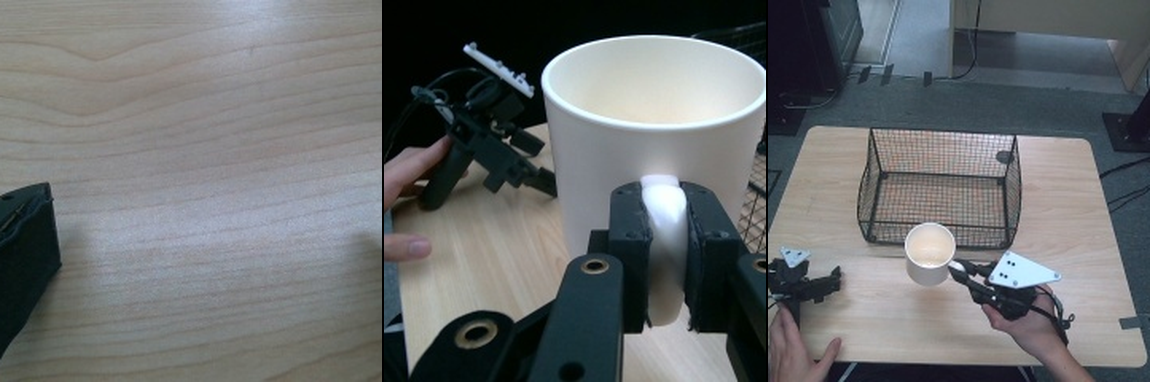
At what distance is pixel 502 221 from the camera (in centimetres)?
37.5

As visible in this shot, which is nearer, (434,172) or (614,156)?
(614,156)

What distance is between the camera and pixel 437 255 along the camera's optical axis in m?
0.348

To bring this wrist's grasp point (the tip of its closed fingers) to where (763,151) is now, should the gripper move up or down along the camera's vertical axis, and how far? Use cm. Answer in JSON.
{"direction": "up", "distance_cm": 5.8}

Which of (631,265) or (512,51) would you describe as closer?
(631,265)

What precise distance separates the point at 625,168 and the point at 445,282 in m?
0.272

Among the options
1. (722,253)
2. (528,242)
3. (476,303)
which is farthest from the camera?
(528,242)

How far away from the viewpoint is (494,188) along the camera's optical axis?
1.214 feet

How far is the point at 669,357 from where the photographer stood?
23.5 cm

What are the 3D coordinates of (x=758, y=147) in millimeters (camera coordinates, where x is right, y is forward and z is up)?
(240, 421, 58)

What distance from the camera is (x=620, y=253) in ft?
0.238

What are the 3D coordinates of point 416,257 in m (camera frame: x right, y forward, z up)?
(-0.132, 0.318, -0.056)

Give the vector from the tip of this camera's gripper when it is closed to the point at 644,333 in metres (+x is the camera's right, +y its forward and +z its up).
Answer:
(0.024, 0.143, -0.100)

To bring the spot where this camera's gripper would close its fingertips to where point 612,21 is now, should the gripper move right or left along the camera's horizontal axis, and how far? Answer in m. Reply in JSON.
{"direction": "right", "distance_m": 0.074}

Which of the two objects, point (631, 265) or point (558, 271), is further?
point (558, 271)

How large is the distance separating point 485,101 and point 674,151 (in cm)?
28.6

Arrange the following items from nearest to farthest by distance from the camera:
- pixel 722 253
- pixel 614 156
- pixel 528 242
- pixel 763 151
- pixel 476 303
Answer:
pixel 722 253 → pixel 614 156 → pixel 476 303 → pixel 528 242 → pixel 763 151

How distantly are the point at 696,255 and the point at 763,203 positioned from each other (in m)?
0.321

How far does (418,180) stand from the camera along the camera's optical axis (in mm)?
387

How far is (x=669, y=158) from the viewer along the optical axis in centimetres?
8.8

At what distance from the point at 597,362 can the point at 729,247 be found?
0.122ft

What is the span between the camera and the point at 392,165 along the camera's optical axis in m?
0.353

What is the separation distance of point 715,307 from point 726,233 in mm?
17

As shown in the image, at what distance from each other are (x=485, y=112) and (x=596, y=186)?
273 millimetres

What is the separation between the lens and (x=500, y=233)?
361 mm

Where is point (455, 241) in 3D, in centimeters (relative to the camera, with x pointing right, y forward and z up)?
(-11.5, 36.1, -4.9)

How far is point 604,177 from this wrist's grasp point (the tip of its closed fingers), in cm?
2.4
